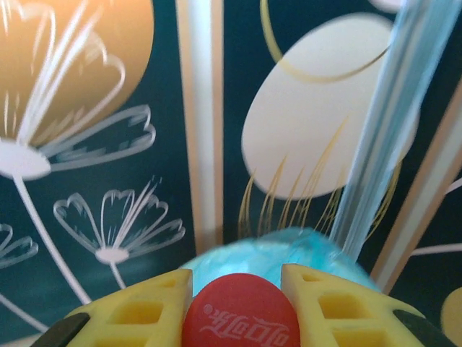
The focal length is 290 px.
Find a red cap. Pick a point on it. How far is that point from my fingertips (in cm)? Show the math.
Where the fingertips would meet: pixel (237, 281), depth ≈ 9.3 cm
Red cap: pixel (240, 310), depth ≈ 6.7 cm
Forward = object depth - fingertip depth = 6.7 - 9.3 = -2.6 cm
Right of the fingertips ≈ 0.0 cm
Down from the fingertips ≈ -0.3 cm
Distance = √(forward² + right² + down²) = √((-2.6)² + 0.0² + (-0.3)²) = 2.6 cm
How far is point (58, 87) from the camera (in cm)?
25.6
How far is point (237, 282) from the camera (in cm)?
7.3
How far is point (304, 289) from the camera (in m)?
0.073
